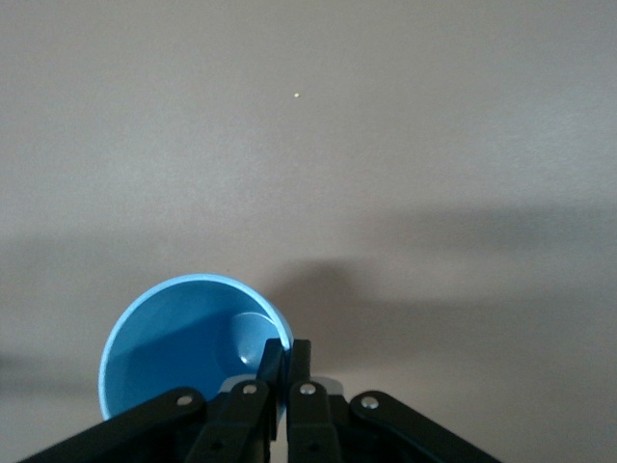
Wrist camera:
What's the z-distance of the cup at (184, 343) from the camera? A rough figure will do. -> 0.19 meters
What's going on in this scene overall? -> A dark gripper with visible screws reaches in from the bottom edge, its fingers meeting at the rim of an open blue cup. The rest of the view is a mostly bare greyish surface with soft shadows and a tiny pale speck.
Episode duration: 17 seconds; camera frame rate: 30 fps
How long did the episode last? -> 17 seconds
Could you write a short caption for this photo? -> A black robotic gripper closes on the rim of a blue cup above a plain grey surface.
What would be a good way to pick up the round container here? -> Pinch its rim gently and lift steadily.
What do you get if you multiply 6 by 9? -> 54
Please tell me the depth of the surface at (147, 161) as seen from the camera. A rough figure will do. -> 0.27 meters
